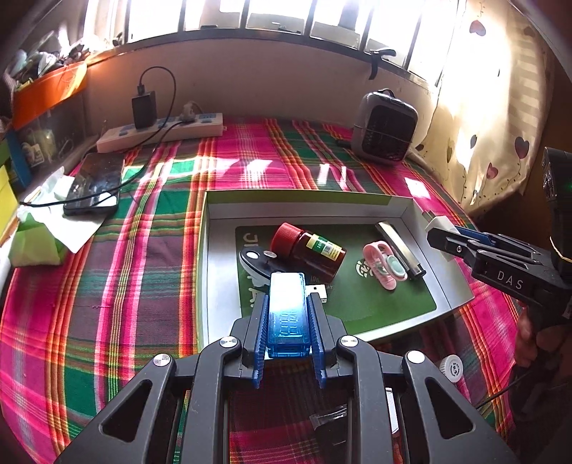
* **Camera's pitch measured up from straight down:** 45°
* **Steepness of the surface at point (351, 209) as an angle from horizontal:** 80°
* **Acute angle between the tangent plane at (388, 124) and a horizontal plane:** 83°
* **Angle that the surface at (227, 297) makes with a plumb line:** 89°
